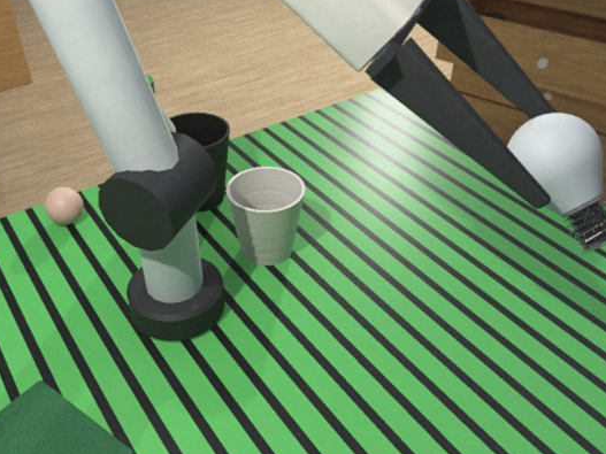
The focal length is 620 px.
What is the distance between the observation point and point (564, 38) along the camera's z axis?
171.0 cm

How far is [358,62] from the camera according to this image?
340 millimetres

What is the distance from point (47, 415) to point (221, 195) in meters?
0.341

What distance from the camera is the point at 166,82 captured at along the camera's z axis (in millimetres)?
2566

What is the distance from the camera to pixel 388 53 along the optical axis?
1.046 feet

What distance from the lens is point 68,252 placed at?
0.664m

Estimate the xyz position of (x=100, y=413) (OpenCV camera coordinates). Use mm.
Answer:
(-171, 157, 503)

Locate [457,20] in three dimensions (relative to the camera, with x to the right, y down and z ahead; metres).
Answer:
(0.090, -0.121, 0.376)

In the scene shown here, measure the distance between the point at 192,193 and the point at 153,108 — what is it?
7.3 centimetres

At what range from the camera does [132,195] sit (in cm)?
47.2

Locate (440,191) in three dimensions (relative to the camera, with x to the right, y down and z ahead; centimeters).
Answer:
(16.7, -4.3, 76.7)

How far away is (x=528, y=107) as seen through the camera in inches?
15.50

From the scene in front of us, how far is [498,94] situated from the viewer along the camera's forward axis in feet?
6.813

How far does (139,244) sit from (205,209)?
22.4cm

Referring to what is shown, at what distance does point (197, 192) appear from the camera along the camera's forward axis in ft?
1.652

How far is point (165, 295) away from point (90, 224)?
203 millimetres
